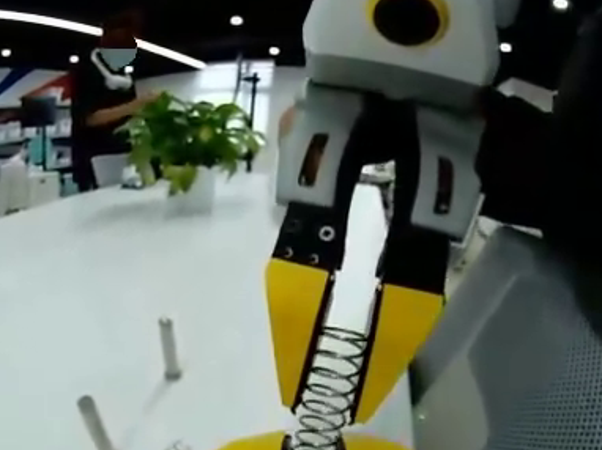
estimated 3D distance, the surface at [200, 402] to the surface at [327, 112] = 22 centimetres
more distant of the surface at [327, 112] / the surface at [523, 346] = The surface at [523, 346]
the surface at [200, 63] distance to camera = 489 centimetres
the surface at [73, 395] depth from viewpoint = 20 centimetres
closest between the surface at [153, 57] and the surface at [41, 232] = The surface at [41, 232]
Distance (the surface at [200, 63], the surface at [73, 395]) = 567 centimetres
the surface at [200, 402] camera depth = 23 centimetres
